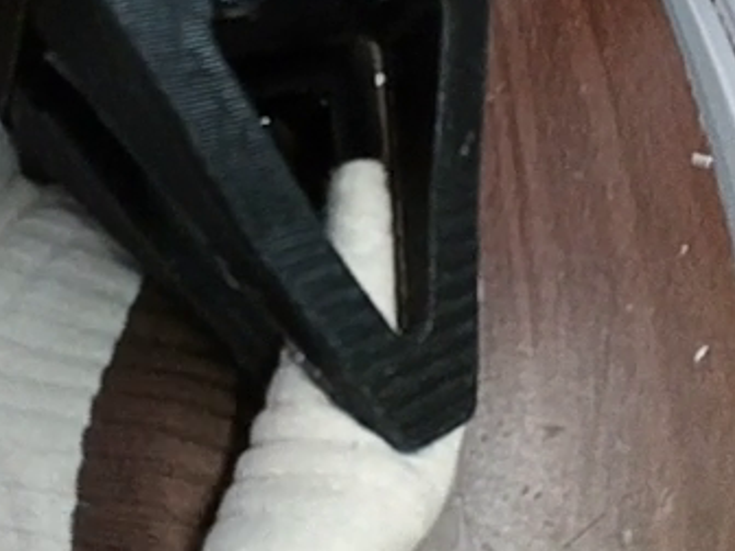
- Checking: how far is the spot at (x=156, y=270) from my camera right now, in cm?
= 11.0
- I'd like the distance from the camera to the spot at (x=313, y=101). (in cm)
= 10.8
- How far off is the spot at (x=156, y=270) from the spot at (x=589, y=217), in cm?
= 9.4
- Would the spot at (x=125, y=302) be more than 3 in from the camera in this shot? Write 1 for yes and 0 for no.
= 1
